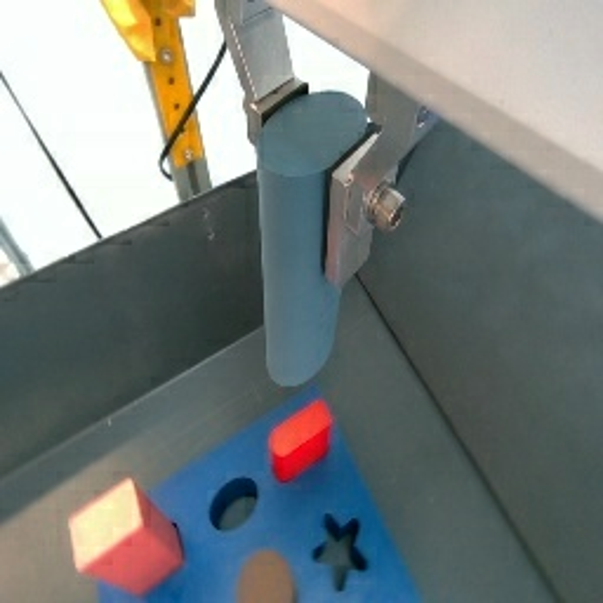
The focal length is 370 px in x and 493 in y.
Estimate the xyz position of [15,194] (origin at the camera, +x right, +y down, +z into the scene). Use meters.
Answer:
(-0.272, -0.078, 0.354)

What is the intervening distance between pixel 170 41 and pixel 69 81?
9.8 centimetres

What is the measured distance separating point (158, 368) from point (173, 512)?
0.14 meters

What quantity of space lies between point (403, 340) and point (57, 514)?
0.40 meters

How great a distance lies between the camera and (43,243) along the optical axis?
0.39m

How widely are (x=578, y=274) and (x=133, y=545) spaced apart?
403 mm

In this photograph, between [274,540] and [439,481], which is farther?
[439,481]

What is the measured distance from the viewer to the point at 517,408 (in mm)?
361

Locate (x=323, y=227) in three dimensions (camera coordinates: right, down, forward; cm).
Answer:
(1.0, -2.0, 13.1)

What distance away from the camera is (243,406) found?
1.381 ft

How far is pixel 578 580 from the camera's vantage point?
1.050 ft

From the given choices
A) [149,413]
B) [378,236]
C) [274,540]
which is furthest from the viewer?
[378,236]

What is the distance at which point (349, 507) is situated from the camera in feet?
1.06

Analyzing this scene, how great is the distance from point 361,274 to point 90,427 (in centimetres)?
35.7

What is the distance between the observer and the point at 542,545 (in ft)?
1.11

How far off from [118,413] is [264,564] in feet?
0.80

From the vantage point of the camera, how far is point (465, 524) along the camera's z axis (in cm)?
36.3

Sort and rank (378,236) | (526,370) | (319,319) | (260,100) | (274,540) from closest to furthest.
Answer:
(260,100)
(319,319)
(274,540)
(526,370)
(378,236)

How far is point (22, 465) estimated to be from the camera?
387 millimetres

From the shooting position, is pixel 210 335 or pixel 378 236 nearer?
pixel 210 335

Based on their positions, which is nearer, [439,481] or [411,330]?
[439,481]

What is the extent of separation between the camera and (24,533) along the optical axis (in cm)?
36.0

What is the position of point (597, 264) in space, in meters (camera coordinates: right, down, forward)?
(0.272, -0.025, 0.327)
